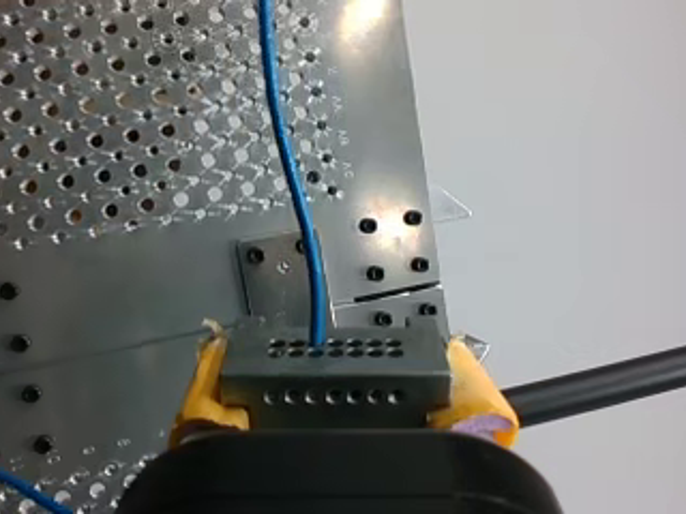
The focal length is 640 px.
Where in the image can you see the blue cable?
(296, 193)

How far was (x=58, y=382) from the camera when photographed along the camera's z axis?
0.366 metres

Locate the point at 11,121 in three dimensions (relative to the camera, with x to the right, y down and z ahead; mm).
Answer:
(-183, -75, 356)

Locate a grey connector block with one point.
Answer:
[339,358]

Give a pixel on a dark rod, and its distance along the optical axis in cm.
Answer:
(639,375), 48.4 cm

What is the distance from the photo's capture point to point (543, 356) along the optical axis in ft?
1.560

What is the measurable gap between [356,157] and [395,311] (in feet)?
0.327

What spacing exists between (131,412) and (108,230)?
0.108 meters

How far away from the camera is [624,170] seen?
0.470m

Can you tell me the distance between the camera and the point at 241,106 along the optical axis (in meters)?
0.380

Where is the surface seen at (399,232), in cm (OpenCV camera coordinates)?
(3.6, -1.5, 40.6)

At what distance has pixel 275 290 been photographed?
1.267ft

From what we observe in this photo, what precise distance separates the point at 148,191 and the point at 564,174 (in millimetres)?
283

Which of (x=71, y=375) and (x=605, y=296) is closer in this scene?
(x=71, y=375)

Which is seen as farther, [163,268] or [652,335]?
[652,335]

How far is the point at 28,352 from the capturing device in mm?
362

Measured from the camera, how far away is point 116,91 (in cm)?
36.4

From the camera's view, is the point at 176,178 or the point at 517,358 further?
the point at 517,358

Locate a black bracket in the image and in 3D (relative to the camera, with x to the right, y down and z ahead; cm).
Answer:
(281, 275), at (-3.7, 1.1, 38.6)

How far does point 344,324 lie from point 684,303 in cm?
27.4

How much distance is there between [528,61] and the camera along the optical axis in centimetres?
44.2
